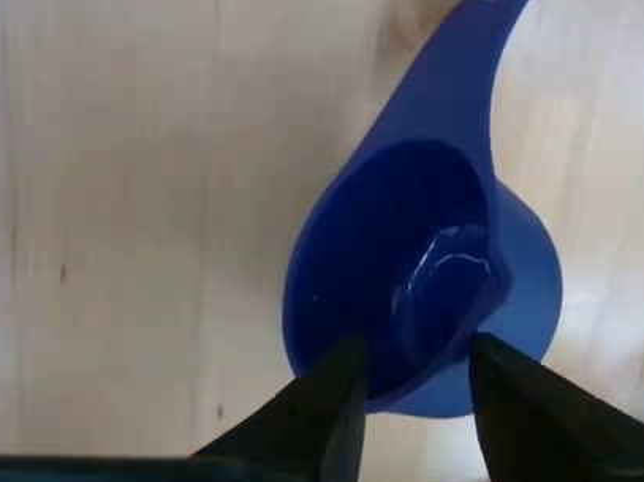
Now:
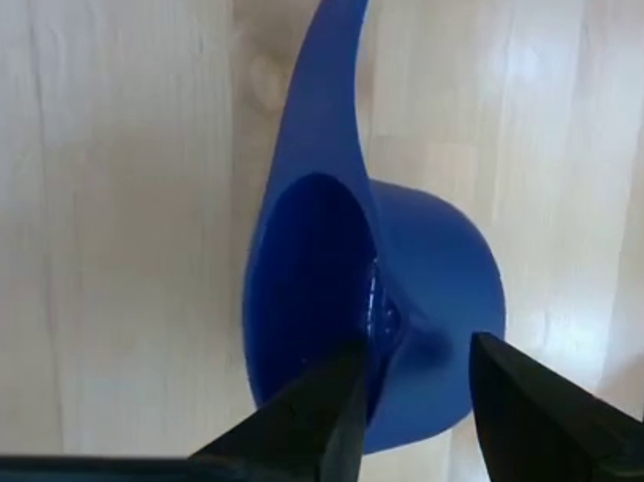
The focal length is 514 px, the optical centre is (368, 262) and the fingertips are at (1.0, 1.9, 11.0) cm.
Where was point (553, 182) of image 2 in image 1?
[637, 144]
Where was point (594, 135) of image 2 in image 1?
out of view
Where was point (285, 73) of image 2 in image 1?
[428, 21]
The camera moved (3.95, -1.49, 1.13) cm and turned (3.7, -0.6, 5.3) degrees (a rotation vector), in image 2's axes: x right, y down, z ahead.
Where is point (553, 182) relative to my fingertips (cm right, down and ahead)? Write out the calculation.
In image 1: (637, 144)
Lens distortion: small
With the camera's turn undone = (637, 144) rotated by (-3.7, 0.6, -5.3) degrees = (630, 154)
Disparity in x = 630 - 553 = 77 px
Pixels from centre = 630 - 368 = 262 px
Depth = (focal length * move right - pixels from centre * move ahead) / disparity = (514 * 3.95 - 262 * 1.13) / 77 = (2030.3 - 296.06) / 77 = 1734.24 / 77 = 22.5 cm
Right of the camera = (x - centre x) * depth / focal length = (553 - 368) * 22.5 / 514 = 8.1 cm
Down from the camera = (y - centre y) * depth / focal length = (182 - 262) * 22.5 / 514 = -3.5 cm
From the fingertips = (right, down, depth) - fingertips = (8.1, -3.5, 22.5) - (1.0, 1.9, 11.0) = (7.1, -5.4, 11.5) cm
Between the fingers? no
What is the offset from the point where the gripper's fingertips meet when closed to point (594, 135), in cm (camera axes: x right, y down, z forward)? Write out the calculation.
In image 1: out of view, so can't triangulate
Estimated depth ~ 22.1 cm
Right of the camera = (x - centre x) * depth / focal length = (594 - 368) * 22.1 / 514 = 9.7 cm
Down from the camera = (y - centre y) * depth / focal length = (135 - 262) * 22.1 / 514 = -5.5 cm
From the fingertips = (right, down, depth) - fingertips = (9.7, -5.5, 22.1) - (1.0, 1.9, 11.0) = (8.7, -7.4, 11.1) cm
Between the fingers? no
